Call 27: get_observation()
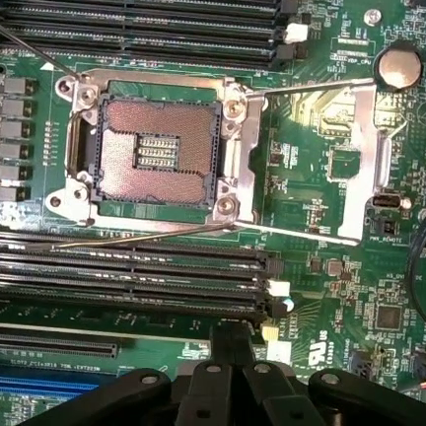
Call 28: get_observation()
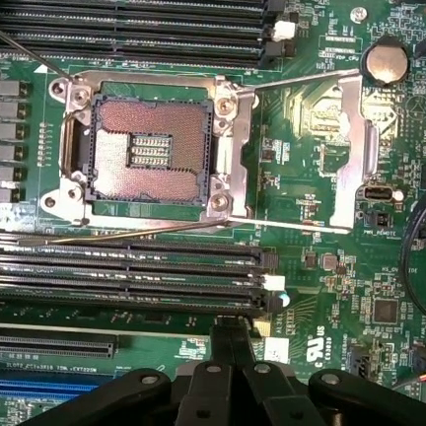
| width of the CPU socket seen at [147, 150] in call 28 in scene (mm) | 59 |
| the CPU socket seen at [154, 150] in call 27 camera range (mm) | 188 |
